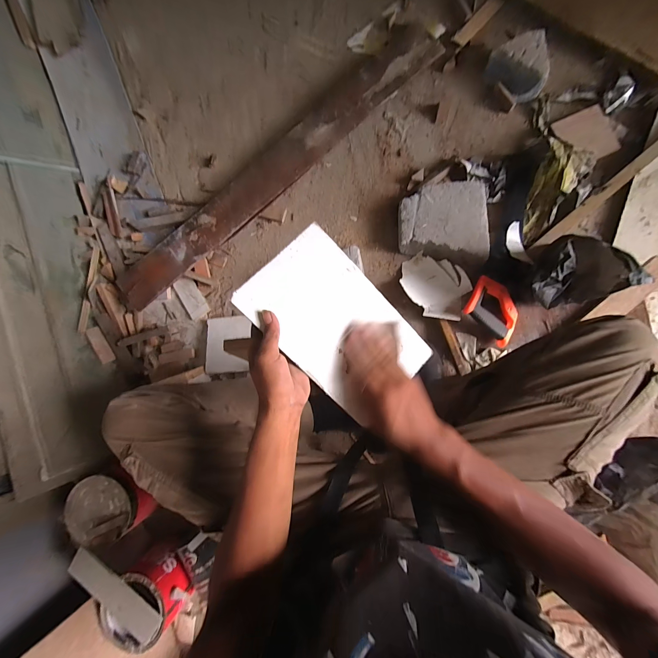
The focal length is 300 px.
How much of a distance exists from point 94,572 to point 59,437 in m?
0.30

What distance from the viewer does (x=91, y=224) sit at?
0.89 metres

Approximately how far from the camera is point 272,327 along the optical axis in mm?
356

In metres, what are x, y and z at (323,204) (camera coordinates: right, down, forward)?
(-0.015, -0.344, 0.820)

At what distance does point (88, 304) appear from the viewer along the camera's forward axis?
80.3cm

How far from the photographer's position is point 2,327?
0.70m

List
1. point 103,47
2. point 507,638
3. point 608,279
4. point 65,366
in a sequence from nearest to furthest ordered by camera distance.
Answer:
point 507,638
point 608,279
point 65,366
point 103,47

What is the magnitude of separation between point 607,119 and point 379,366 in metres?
0.88

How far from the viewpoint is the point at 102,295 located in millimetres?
827

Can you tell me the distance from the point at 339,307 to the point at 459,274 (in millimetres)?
428

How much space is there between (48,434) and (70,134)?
0.93 m

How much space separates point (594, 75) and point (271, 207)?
88.1 cm

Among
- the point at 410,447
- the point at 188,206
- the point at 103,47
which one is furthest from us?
the point at 103,47

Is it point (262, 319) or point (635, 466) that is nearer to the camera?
point (262, 319)

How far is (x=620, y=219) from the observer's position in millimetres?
695

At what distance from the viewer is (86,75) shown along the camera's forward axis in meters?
0.97

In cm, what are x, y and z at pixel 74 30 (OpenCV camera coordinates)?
(-84.1, -98.6, 98.0)

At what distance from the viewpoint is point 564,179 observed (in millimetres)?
678

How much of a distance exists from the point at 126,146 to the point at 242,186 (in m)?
0.45

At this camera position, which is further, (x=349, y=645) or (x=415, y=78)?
(x=415, y=78)

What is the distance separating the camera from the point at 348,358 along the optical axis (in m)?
0.39

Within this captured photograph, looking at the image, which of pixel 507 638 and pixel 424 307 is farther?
pixel 424 307

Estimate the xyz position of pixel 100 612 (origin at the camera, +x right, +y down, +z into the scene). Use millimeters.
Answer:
(-489, 609, 636)
